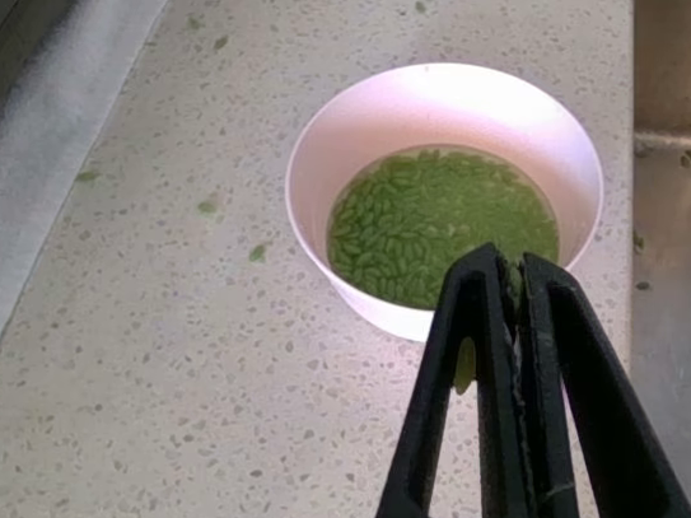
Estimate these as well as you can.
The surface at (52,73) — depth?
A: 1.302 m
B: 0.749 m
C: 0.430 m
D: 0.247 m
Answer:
C
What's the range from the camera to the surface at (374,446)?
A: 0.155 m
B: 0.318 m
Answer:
B
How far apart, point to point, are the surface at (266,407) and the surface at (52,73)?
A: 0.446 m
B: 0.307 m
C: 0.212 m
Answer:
C
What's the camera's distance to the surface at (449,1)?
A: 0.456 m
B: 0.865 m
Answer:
A
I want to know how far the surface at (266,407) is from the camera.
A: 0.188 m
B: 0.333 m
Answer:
B
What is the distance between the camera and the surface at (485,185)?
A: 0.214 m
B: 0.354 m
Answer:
B
